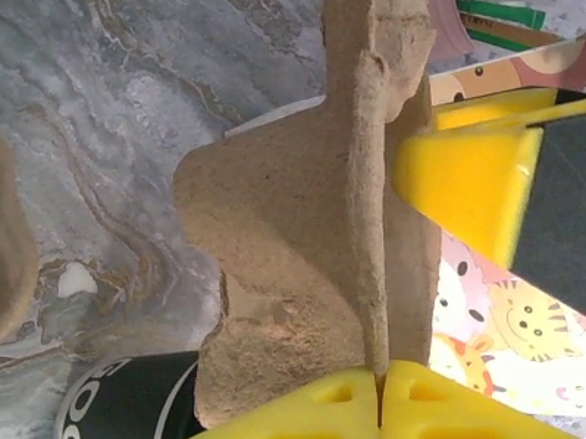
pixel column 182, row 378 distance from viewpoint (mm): 246
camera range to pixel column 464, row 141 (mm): 136
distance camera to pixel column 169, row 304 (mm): 364
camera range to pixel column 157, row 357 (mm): 286
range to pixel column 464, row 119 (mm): 176
